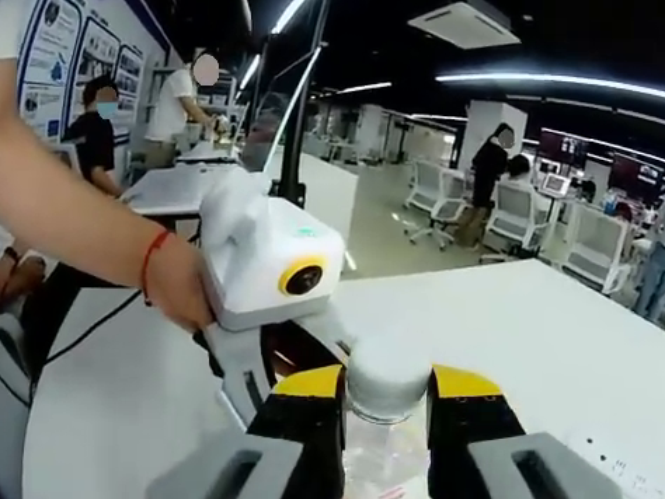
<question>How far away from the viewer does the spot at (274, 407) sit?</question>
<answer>3.2 in.</answer>
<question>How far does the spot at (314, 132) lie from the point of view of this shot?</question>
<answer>194.4 in.</answer>
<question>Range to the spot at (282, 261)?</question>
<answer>5.4 in.</answer>
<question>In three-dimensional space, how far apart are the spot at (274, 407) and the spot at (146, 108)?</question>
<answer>206.0 in.</answer>
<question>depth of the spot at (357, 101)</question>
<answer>188.0 in.</answer>
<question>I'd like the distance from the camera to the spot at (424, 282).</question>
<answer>23.1 in.</answer>
